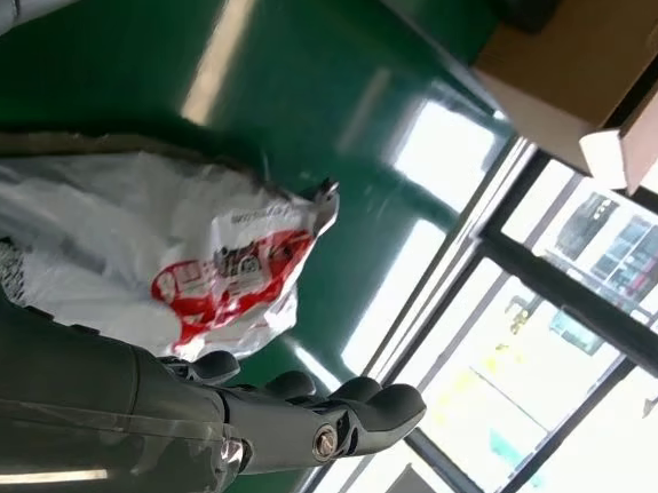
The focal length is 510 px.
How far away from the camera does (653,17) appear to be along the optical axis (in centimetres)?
34.9

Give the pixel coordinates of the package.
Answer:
[185,254]

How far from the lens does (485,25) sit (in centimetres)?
39.9

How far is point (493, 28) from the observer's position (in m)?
0.405

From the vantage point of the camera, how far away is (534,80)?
38.6cm
